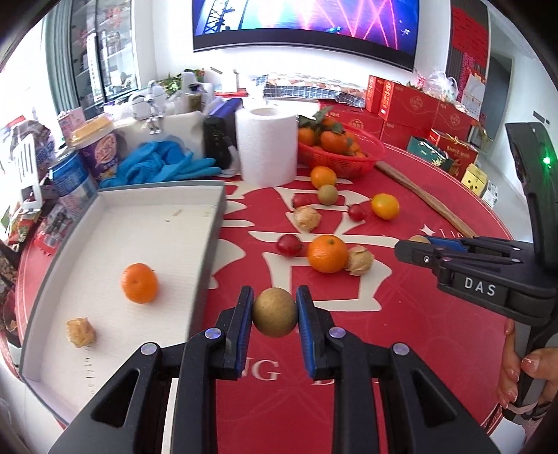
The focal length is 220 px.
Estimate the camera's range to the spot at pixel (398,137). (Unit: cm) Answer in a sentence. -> Measured from the camera, the spot at pixel (398,137) is 117.7 cm away.
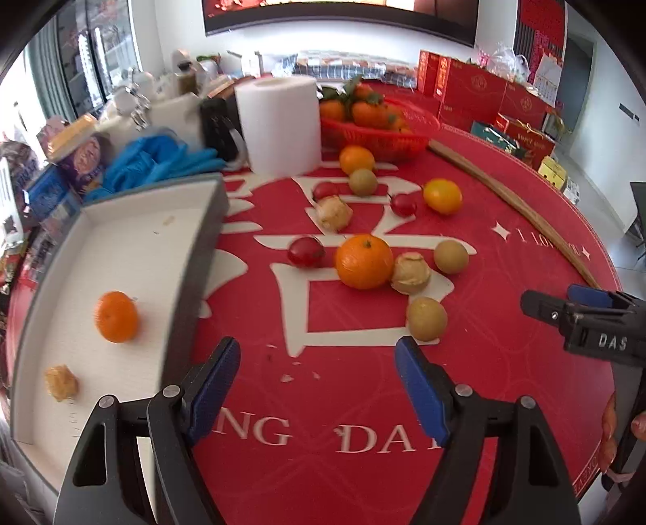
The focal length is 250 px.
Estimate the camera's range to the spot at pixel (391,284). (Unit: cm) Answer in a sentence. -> Measured from the camera, the spot at pixel (391,284) is 15.6 cm away.
